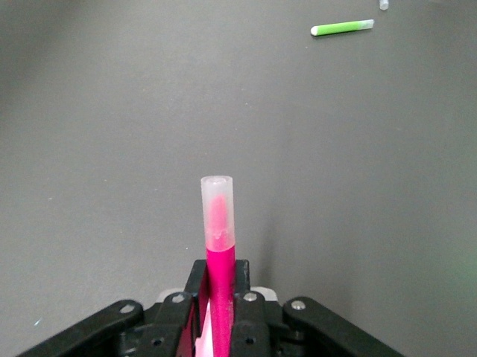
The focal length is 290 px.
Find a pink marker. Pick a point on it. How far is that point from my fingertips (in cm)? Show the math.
Where the fingertips would meet: pixel (222, 290), depth: about 16.4 cm
Pink marker: pixel (218, 191), depth: about 13.9 cm
Ahead = object depth - fingertip depth = 13.9 - 16.4 = -2.5 cm
Right of the fingertips: about -0.1 cm
Down from the fingertips: about -5.8 cm
Distance = sqrt(ahead^2 + right^2 + down^2) = sqrt((-2.5)^2 + (-0.1)^2 + (-5.8)^2) = 6.3 cm
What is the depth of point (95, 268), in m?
0.325
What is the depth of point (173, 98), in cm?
43.3
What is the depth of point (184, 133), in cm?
41.1
